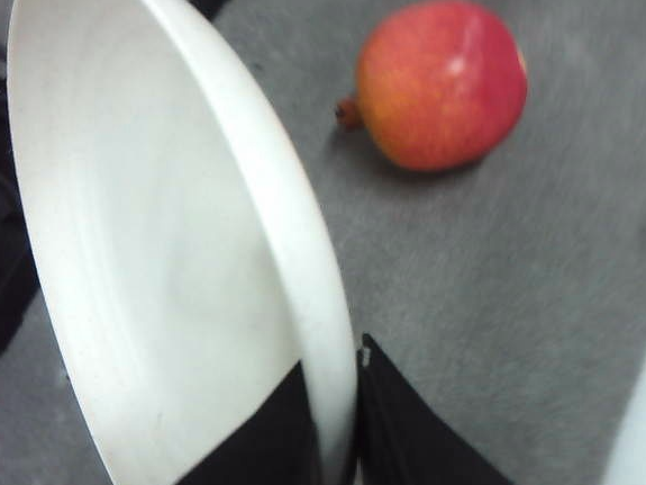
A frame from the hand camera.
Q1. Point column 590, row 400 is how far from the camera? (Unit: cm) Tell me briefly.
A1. From where the picture was taken, point column 590, row 400 is about 22.0 cm away.

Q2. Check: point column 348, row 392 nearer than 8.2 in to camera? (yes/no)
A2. yes

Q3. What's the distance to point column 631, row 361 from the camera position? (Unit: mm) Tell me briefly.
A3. The distance from the camera to point column 631, row 361 is 220 mm.

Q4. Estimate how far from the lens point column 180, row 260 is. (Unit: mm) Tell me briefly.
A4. Along the camera's viewing axis, point column 180, row 260 is 192 mm out.

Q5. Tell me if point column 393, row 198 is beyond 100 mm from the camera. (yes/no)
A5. yes

